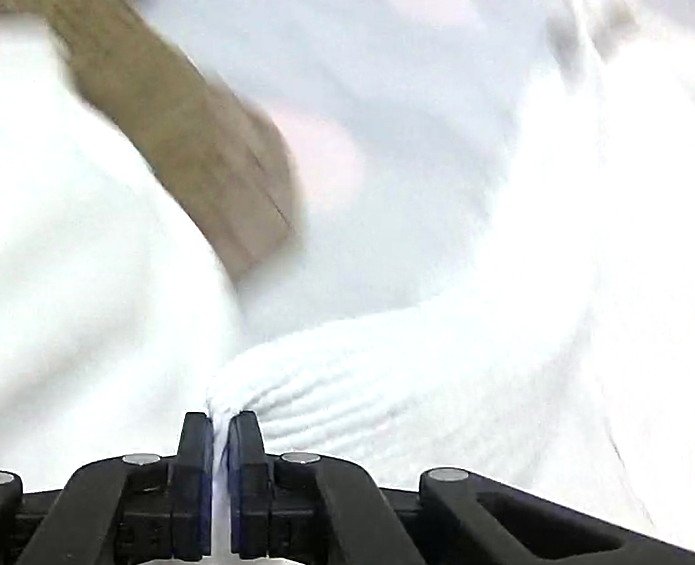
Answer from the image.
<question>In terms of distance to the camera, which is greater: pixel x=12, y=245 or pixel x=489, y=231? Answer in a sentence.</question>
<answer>I think pixel x=489, y=231.</answer>
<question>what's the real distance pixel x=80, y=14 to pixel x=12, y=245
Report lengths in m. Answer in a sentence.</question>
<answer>The distance is about 0.185 m.</answer>
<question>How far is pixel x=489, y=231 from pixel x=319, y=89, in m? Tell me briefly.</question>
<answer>Close to 0.122 m.</answer>
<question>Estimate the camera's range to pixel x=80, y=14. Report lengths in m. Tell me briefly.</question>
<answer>Maybe 0.330 m.</answer>
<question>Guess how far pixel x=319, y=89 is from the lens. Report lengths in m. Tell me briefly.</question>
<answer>Around 0.360 m.</answer>
